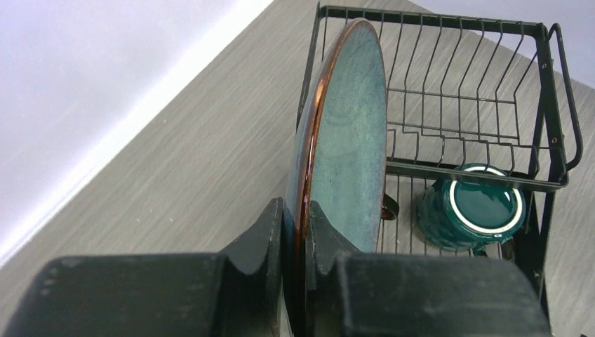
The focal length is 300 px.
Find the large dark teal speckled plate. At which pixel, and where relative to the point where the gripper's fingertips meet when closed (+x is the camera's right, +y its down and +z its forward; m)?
(351, 126), offset (0.039, -0.047, 0.054)

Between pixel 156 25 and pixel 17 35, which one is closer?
pixel 17 35

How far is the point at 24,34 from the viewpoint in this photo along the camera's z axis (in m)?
0.317

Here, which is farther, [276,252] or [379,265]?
[276,252]

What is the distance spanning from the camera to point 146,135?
1.570 ft

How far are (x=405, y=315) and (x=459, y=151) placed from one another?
1.521 ft

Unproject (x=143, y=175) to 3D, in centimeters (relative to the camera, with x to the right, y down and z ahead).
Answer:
(-23.2, 1.0, 45.5)

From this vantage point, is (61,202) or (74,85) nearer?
(74,85)

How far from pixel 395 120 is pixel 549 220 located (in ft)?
0.743

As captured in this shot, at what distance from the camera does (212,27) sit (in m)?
0.520

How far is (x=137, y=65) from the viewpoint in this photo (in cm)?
44.4

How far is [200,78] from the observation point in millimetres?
511

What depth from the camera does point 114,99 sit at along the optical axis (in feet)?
1.457

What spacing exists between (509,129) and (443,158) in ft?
0.367

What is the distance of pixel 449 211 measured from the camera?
11.86 inches

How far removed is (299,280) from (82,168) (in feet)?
1.604

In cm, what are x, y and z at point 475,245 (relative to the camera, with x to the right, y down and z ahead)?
(18.3, 7.8, 31.0)

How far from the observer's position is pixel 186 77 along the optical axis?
513mm
